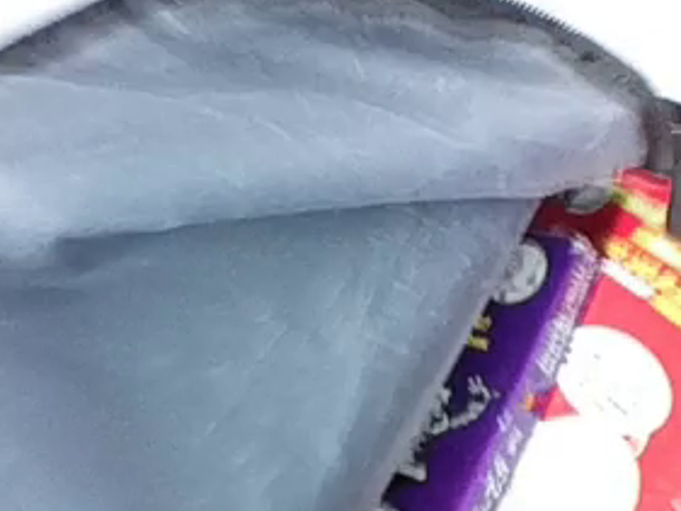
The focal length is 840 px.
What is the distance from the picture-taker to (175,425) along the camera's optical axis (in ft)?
0.64

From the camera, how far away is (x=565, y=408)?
0.27 metres

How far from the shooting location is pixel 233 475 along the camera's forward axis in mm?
199

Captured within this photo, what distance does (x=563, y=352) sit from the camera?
0.28 meters

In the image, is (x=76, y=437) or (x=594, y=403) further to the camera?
(x=594, y=403)

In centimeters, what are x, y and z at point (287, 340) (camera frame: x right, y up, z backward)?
(-1.3, -2.1, -21.0)

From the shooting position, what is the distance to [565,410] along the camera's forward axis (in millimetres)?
267

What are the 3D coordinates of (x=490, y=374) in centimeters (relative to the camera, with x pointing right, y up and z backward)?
(5.0, -3.9, -27.4)

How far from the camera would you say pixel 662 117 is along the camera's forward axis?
25.7 centimetres

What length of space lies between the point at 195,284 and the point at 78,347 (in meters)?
0.03

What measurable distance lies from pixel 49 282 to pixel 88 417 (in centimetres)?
3.3

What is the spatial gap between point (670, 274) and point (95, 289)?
19.0 cm

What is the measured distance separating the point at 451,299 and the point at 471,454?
6.3cm

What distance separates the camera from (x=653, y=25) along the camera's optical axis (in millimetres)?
408

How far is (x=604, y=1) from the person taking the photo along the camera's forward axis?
1.435ft

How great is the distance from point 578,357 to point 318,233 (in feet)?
0.36

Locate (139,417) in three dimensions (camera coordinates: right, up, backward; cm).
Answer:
(-4.8, -3.8, -19.2)

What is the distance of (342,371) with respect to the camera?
0.696 ft

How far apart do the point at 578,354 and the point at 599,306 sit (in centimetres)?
1.9
